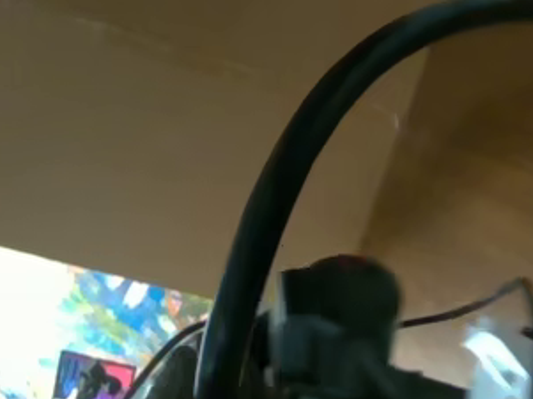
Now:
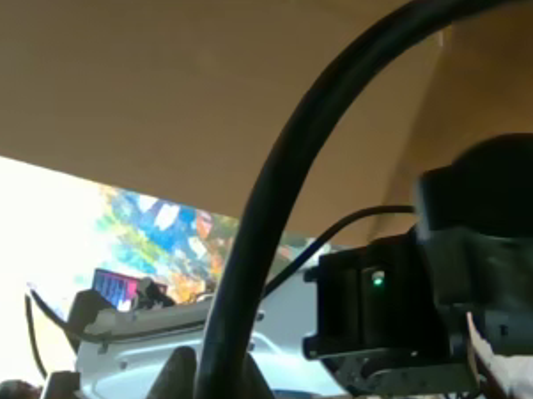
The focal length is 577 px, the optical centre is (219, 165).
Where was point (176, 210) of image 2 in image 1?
[145, 288]
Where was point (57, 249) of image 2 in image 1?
[21, 331]
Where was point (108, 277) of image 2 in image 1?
[75, 359]
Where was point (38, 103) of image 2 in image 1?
[6, 185]
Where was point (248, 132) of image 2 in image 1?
[215, 211]
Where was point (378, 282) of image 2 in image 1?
moved
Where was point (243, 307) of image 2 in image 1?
on the gripper
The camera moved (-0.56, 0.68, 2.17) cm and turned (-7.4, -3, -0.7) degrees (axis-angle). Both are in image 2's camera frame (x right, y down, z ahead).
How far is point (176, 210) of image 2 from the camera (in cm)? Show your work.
Same point in image 1: (145, 288)
Lens distortion: small
Without the rotation = (145, 288) rotated by (7.4, 3, 0.7) degrees = (176, 211)
Disparity in y = 211 − 210 = 1 px, too small to triangulate
Depth ≈ 255.7 cm
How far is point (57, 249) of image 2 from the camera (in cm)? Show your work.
Same point in image 1: (21, 331)
Lens distortion: small
Without the rotation = (21, 331) rotated by (7.4, 3, 0.7) degrees = (58, 249)
Disparity in x = 58 − 57 = 1 px, too small to triangulate
Depth ≈ 258.1 cm
